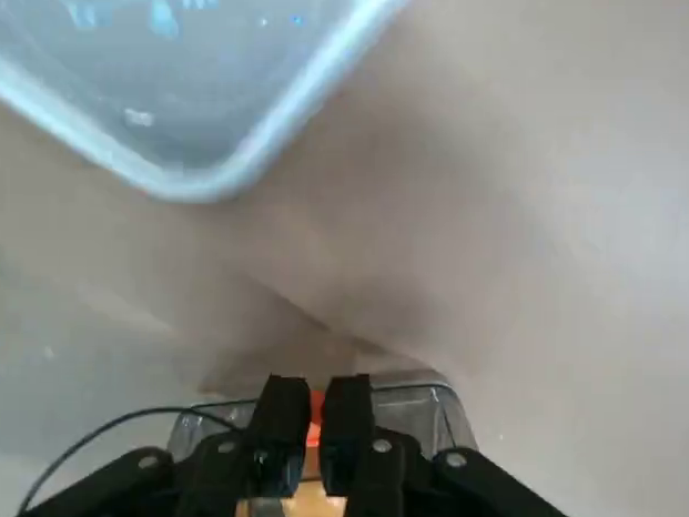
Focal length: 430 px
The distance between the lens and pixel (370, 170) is 145 mm.
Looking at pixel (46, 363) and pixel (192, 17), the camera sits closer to pixel (192, 17).
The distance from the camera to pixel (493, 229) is 159 mm.
